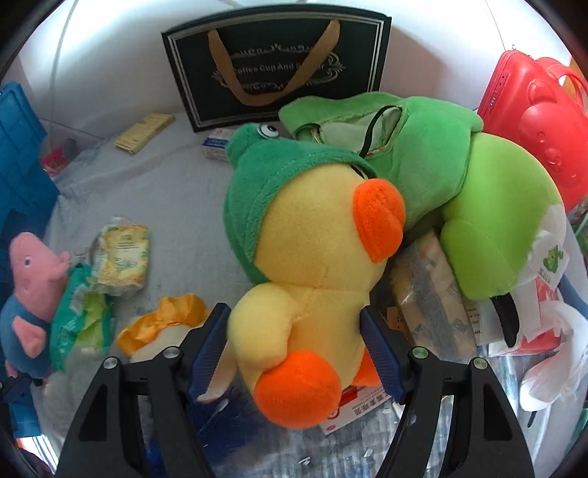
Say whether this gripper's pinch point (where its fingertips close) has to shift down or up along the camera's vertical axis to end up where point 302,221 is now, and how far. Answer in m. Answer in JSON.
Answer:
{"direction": "up", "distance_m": 0.049}

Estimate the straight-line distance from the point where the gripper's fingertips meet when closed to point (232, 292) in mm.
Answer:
81

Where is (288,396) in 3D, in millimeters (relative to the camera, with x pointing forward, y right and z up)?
(75, -2, -57)

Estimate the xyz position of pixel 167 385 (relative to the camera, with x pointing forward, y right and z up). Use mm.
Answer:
(55, -41, -44)

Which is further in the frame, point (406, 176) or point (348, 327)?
point (406, 176)

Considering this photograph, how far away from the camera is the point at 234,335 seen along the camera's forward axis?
92 millimetres

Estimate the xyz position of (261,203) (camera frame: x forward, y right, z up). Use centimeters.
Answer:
(10.1, -1.5, 2.1)

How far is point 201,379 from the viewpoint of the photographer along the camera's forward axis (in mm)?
71

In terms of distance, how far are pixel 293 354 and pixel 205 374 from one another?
0.039m

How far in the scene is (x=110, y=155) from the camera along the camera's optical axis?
0.988ft

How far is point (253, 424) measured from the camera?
0.138 meters

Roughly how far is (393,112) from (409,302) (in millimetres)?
151

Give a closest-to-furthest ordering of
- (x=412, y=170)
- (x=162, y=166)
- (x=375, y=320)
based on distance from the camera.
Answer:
(x=375, y=320)
(x=412, y=170)
(x=162, y=166)

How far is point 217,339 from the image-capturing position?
0.092 metres

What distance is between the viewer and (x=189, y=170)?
259 mm

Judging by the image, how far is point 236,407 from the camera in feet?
0.470

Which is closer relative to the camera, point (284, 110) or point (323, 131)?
point (323, 131)

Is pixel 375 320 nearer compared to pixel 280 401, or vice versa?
pixel 280 401

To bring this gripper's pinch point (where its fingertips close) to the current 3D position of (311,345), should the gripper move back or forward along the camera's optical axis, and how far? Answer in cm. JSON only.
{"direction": "back", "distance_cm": 2.7}

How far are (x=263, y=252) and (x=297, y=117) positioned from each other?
184 millimetres

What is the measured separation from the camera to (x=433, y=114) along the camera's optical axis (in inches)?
4.68

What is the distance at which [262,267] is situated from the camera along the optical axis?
110mm

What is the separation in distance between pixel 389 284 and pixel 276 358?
0.105m

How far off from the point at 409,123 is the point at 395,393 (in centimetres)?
17.0

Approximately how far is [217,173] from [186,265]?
11.9 centimetres

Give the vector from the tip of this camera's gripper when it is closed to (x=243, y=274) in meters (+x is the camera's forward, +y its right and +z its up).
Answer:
(0.067, -0.046, 0.014)

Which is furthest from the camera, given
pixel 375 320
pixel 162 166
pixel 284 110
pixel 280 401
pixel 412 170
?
pixel 162 166
